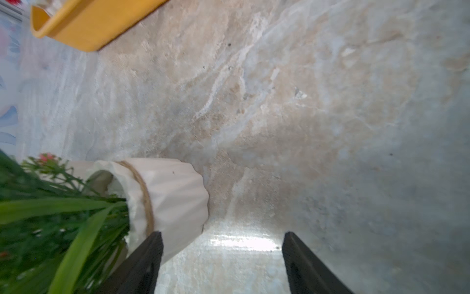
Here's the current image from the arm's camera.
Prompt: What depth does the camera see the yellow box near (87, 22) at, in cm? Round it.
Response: 24 cm

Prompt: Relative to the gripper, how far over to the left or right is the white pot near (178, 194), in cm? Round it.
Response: 4 cm left

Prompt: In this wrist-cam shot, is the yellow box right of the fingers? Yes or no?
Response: no

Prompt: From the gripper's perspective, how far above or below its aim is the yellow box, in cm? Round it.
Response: 13 cm up

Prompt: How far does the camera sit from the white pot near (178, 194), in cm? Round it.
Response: 15 cm

